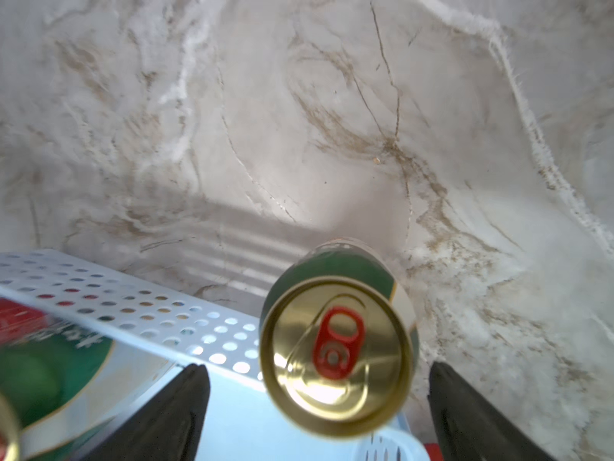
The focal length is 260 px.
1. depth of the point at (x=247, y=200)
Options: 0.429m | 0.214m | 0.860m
0.214m
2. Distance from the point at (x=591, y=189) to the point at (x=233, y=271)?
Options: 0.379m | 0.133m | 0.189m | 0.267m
0.267m
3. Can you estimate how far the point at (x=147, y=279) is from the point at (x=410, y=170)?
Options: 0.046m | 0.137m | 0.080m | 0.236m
0.236m
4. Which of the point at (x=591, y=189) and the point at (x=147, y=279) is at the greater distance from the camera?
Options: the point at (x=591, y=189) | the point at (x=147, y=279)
the point at (x=147, y=279)
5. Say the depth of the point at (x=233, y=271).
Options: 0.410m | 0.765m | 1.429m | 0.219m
0.219m
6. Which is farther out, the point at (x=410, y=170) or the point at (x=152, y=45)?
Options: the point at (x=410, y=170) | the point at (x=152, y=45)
the point at (x=152, y=45)
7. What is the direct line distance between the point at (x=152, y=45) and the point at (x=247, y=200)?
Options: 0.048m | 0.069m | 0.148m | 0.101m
0.148m
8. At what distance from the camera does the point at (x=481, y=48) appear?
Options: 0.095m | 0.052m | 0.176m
0.176m
